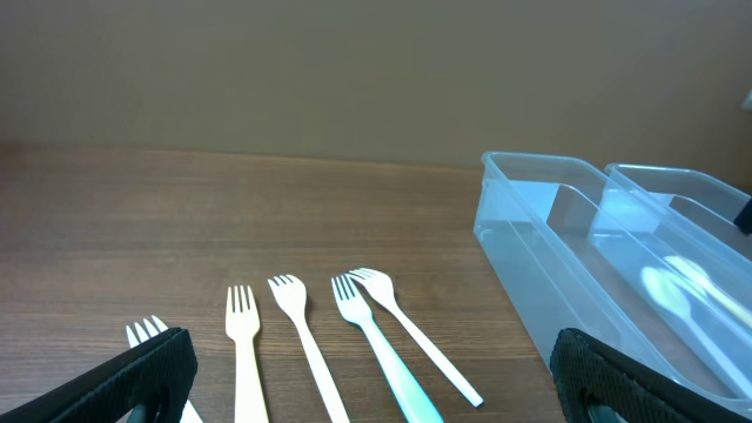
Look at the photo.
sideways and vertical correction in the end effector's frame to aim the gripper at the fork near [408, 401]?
It's 2.2 centimetres right and 16.0 centimetres down.
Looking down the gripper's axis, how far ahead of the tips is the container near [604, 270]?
Around 29.1 centimetres to go.
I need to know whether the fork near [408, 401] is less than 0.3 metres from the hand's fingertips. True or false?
True
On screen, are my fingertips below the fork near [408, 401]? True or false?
False.
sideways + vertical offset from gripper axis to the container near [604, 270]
Move 26.1 centimetres right and 17.8 centimetres down.
